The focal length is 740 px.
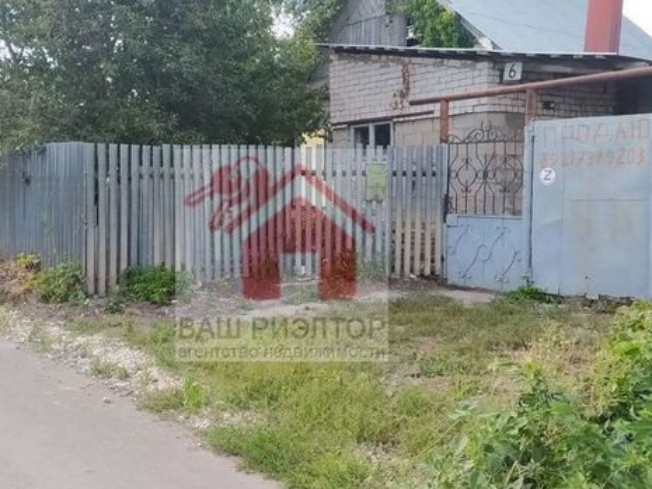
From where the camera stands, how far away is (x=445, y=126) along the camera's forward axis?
10.3m

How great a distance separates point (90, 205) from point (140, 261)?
2.99 ft

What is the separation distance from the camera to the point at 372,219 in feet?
34.1

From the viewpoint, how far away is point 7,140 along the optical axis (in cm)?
1010

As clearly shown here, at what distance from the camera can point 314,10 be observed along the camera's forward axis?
21435 millimetres

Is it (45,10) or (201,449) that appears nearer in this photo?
(201,449)

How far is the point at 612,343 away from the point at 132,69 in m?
9.55

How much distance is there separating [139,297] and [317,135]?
10744 mm

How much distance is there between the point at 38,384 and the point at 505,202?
7617mm

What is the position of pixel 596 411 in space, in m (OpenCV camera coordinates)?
(1.36, 0.84, 3.83)

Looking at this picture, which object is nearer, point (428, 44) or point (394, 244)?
point (394, 244)

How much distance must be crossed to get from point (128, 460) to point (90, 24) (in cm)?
876

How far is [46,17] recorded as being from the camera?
1103 centimetres

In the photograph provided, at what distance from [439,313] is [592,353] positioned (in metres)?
3.15

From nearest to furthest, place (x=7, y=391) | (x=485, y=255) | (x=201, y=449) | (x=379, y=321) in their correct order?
1. (x=201, y=449)
2. (x=7, y=391)
3. (x=379, y=321)
4. (x=485, y=255)

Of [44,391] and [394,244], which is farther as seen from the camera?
[394,244]

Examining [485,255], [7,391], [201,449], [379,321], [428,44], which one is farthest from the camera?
[428,44]

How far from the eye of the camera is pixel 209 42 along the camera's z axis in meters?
12.9

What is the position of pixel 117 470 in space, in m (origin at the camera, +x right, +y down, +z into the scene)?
(-1.18, 1.27, 4.10)

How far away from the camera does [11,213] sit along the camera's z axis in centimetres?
1015

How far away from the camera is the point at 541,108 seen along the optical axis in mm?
13374

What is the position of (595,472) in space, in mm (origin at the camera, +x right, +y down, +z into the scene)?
(1206, 1027, 3395)

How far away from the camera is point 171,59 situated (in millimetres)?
12004
